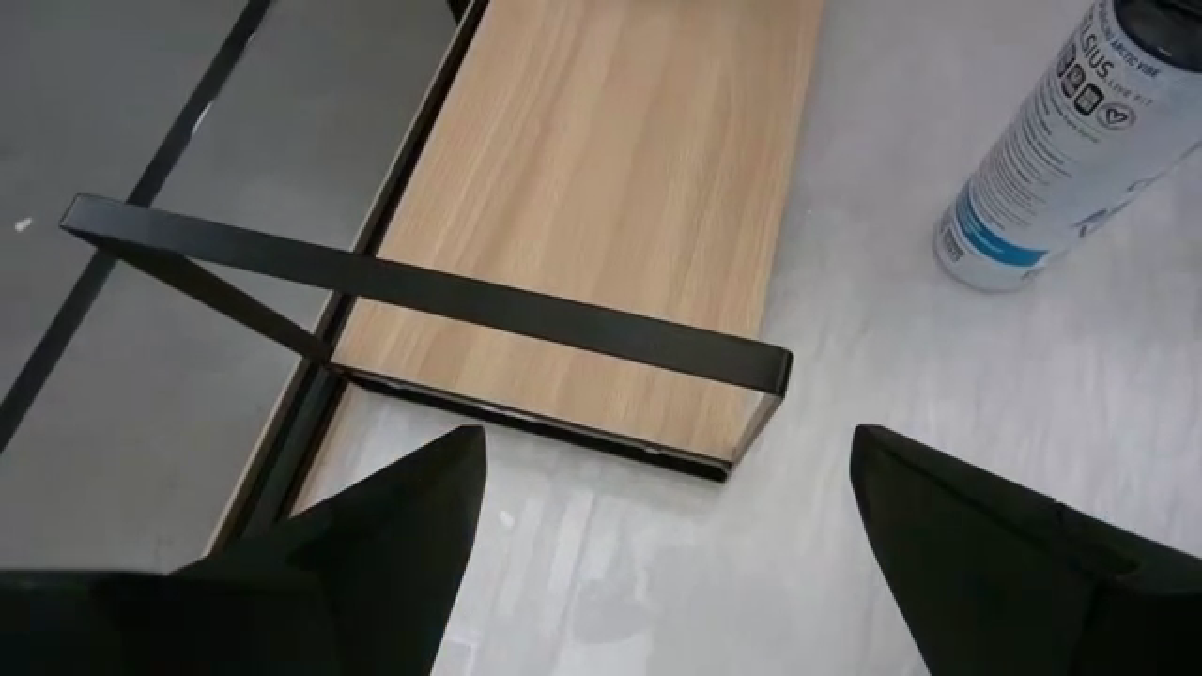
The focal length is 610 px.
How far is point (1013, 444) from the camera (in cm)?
28.9
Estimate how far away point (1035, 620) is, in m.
0.07
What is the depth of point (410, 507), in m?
0.08
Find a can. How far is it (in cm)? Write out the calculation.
Pixel: (1103, 130)
Endpoints: (1026, 102), (1145, 187)
Apparent size = √((1145 − 1026)² + (187 − 102)²) = 146 px
Real size ≈ 5.3 cm
Depth = focal length × real size ÷ apparent size = 610 × 5.3 ÷ 146 = 22.1 cm
